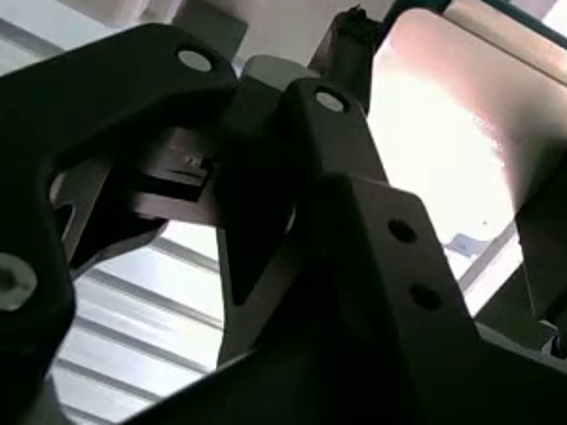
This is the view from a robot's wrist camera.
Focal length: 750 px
> What distance separates pixel (340, 35) from the camera?
14.2 centimetres.
> Figure out whether pixel (402, 367) or pixel (211, 78) is nearer the camera.
Pixel (402, 367).
> Is pixel (507, 101) less than 30 centimetres out from the lens?
Yes.
> Pixel (418, 148) — depth?
15.2 centimetres.
